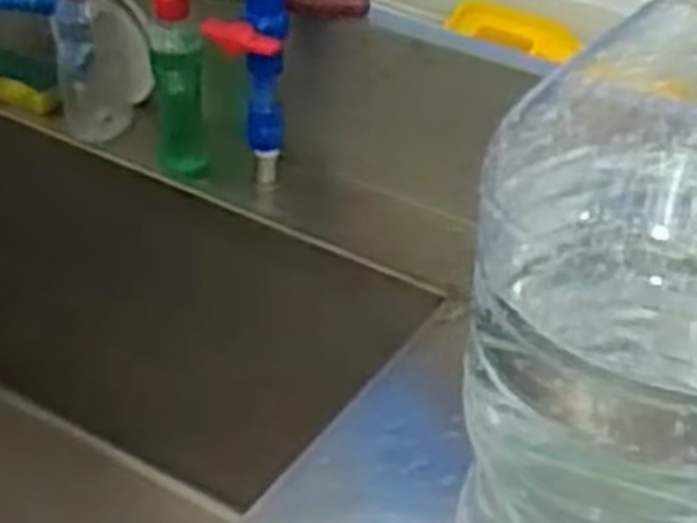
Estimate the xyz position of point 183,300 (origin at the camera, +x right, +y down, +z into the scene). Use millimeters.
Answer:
(-199, 48, 1418)

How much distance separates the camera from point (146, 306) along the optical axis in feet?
4.628

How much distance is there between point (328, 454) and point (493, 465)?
9.58 inches

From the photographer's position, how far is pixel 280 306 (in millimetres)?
1422

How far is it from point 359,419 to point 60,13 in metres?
0.447

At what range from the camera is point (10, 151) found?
1.242m

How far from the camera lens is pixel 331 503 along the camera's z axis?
71.0 cm

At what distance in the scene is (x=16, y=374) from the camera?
135.7 cm

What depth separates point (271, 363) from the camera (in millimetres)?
1452

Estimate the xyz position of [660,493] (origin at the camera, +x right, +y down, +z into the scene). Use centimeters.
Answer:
(13.6, 10.1, 51.2)

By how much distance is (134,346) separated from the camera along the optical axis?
142.1 centimetres

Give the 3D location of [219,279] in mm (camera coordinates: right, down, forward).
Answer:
(-156, 22, 1415)

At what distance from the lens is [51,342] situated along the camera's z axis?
1.374 meters

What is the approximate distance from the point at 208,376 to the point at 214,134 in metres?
0.543

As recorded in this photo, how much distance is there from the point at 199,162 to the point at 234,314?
1.480 feet

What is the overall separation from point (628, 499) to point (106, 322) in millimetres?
974

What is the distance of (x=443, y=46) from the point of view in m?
0.845

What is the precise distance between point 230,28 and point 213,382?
665 mm
